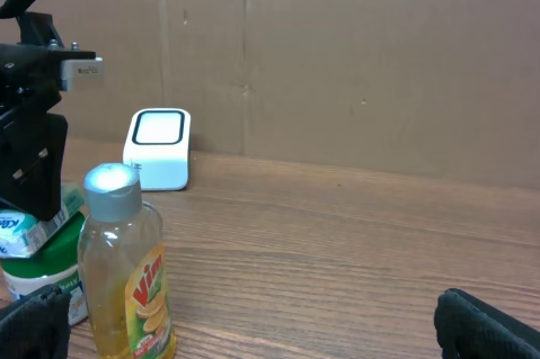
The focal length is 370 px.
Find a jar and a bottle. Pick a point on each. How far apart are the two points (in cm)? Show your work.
Jar: at (47, 268), depth ~ 27.2 cm
Bottle: at (121, 250), depth ~ 21.5 cm
Difference in the image plane ~ 8.2 cm
Depth difference = 27.2 - 21.5 = 5.7 cm
Total distance = sqrt(difference in the image plane**2 + depth difference**2) = sqrt(8.2**2 + 5.7**2) = 10.0 cm
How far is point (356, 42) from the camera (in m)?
0.542
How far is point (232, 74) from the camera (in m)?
0.603
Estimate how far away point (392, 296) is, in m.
0.353
